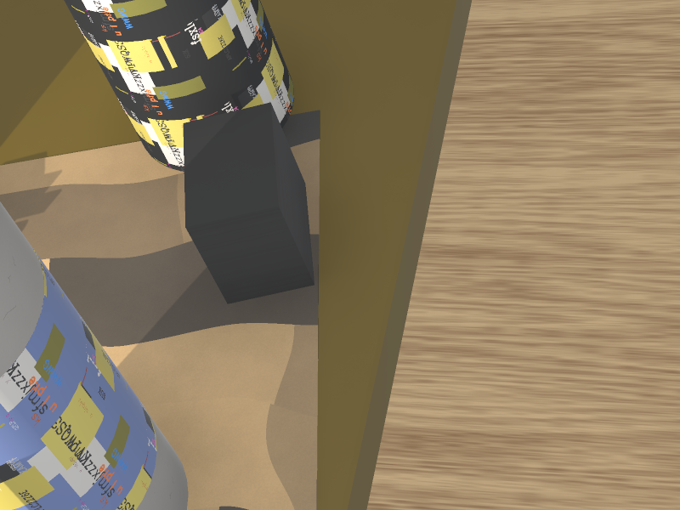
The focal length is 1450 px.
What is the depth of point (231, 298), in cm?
68.1
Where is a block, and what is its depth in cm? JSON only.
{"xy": [246, 204], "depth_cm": 63.6}
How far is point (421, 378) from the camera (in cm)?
149.3
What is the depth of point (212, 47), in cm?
67.1
